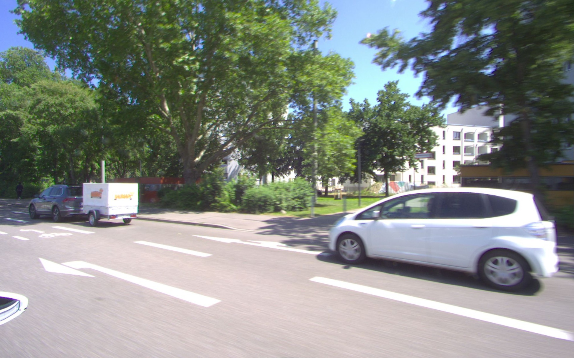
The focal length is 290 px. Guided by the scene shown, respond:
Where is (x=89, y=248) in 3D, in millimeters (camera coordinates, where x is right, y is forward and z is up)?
(-4886, 7256, -1520)

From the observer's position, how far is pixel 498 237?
14.4 feet

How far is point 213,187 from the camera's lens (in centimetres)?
1662

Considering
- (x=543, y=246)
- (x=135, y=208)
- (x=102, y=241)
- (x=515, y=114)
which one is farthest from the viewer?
(x=135, y=208)

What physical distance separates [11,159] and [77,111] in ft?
73.7

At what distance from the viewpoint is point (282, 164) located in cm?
4350

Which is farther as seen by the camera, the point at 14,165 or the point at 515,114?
the point at 14,165

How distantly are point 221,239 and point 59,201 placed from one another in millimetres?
8890

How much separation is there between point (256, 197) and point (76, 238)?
7.88 metres

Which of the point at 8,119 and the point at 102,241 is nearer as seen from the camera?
the point at 102,241

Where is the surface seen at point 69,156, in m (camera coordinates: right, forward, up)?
(-22.16, 29.87, 2.73)

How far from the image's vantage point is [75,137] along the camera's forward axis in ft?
90.8

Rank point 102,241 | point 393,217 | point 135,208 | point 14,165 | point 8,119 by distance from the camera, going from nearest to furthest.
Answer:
point 393,217
point 102,241
point 135,208
point 8,119
point 14,165

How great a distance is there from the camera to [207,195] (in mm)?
16179

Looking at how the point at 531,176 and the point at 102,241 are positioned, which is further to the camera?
the point at 531,176

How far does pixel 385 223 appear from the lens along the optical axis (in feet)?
18.0

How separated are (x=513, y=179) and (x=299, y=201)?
9.82 metres

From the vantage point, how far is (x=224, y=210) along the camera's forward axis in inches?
619

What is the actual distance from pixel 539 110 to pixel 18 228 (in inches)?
740

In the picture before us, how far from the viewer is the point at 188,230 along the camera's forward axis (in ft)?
34.7

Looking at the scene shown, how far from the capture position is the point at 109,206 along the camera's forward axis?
11256mm

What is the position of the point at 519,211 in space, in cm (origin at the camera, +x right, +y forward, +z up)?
(421, 532, -48)

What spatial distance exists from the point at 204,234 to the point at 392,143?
29680mm
